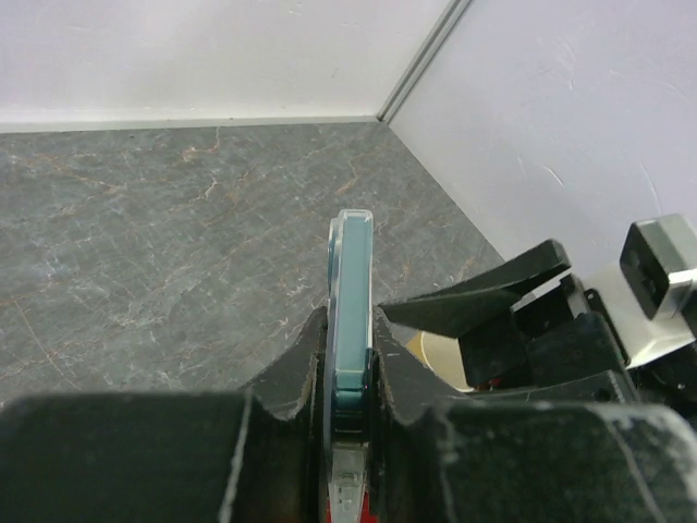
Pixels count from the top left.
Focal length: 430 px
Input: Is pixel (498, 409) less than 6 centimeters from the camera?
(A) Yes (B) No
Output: (A)
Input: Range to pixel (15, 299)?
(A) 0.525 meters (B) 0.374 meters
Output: (B)
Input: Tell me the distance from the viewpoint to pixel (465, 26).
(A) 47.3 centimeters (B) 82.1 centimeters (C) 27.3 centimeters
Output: (B)
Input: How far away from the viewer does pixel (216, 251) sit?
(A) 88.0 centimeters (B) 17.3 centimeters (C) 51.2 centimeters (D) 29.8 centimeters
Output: (C)
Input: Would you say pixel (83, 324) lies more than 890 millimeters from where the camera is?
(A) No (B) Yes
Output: (A)
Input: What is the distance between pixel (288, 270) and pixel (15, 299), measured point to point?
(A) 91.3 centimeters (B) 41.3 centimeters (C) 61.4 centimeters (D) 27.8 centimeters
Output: (D)
